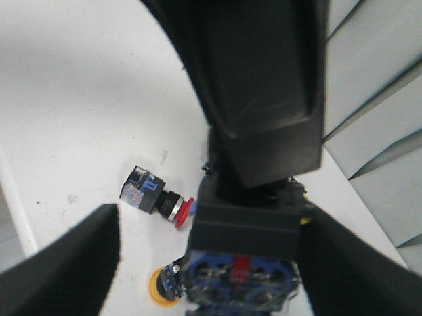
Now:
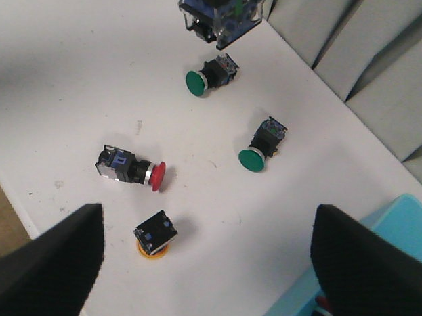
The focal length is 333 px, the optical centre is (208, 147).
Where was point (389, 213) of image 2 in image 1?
hidden
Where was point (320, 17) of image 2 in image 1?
[344, 99]
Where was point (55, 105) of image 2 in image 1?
[83, 113]
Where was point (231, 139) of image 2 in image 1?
hidden
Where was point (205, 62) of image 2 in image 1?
hidden
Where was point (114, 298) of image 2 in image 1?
out of view
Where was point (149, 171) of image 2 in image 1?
[178, 205]
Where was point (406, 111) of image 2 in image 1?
[413, 199]
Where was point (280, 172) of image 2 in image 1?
hidden
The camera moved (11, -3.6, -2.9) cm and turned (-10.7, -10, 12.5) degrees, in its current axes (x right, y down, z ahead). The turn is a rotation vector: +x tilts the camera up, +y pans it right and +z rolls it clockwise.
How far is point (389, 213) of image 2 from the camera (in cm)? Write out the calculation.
In image 1: hidden, so can't triangulate
Depth by eye: about 42.1 cm
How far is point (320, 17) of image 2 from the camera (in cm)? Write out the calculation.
In image 1: (344, 99)
Lens distortion: small
Without the rotation = (344, 99) rotated by (10.7, 10, -12.5) degrees = (404, -15)
Disparity in x = 404 - 320 = 84 px
Pixels from centre = 404 - 208 = 196 px
Depth = (focal length * move right - pixels from centre * move ahead) / disparity = (333 * 11 - 196 * (-2.9)) / 84 = (3663 - (-568.4)) / 84 = 4231.4 / 84 = 50.4 cm
